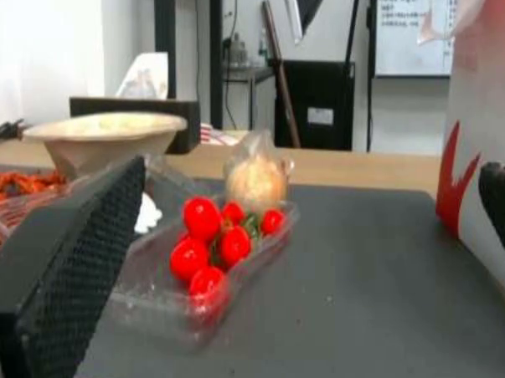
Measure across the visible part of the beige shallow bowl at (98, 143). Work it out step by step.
Real span ≈ 18.4 cm
Edge pixels: (50, 153), (187, 125)
Apparent span = √((187 - 50)² + (153 - 125)²) = 140 px
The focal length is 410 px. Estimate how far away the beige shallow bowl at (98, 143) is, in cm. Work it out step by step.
Distance = focal length · real span / apparent span = 410 · 18.4 / 140 = 53.9 cm
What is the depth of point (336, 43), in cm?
269.8
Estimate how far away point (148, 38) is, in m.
1.078
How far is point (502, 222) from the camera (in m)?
0.113
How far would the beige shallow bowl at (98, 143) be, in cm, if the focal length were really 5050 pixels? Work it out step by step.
Distance = focal length · real span / apparent span = 5050 · 18.4 / 140 = 663.7 cm
